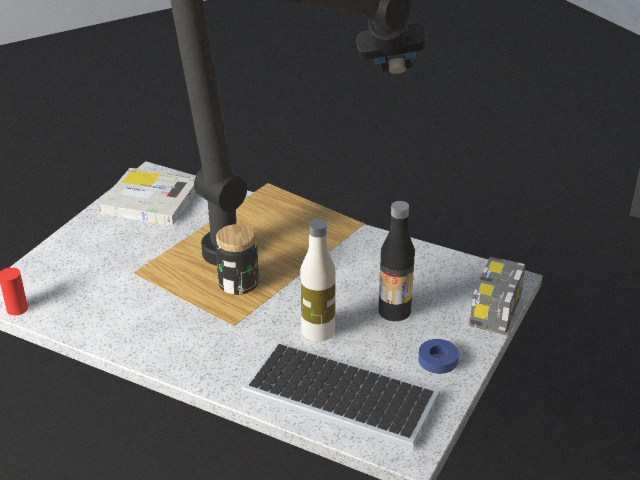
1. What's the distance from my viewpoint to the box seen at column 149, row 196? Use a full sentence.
The box seen at column 149, row 196 appears at a camera distance of 6.8 ft.
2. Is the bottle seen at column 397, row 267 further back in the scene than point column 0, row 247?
No
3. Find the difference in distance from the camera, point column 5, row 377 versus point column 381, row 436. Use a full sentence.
Depth-wise, point column 5, row 377 exceeds point column 381, row 436 by 3.4 ft.
